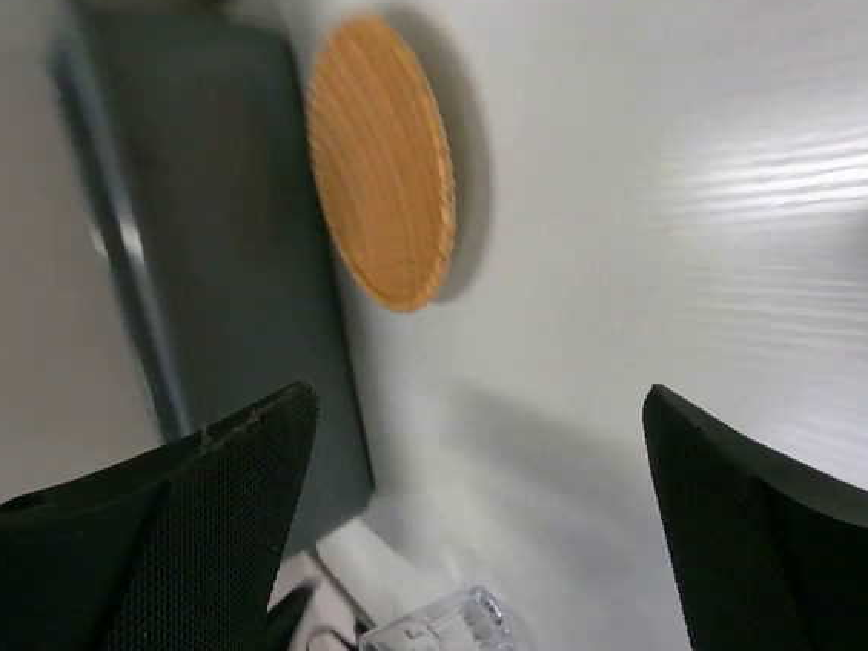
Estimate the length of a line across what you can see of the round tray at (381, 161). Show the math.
True size ≈ 17.3 cm
Edges: (353, 17), (411, 311)
Apparent size = √((411 − 353)² + (311 − 17)²) = 300 px
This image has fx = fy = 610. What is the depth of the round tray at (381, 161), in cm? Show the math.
Depth = focal length × true size / apparent size = 610 × 17.3 / 300 = 35.2 cm
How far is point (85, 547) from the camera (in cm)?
6.8
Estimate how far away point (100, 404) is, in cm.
74.6
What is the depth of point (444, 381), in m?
0.417
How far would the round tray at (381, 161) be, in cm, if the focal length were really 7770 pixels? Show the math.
Depth = focal length × true size / apparent size = 7770 × 17.3 / 300 = 448.1 cm
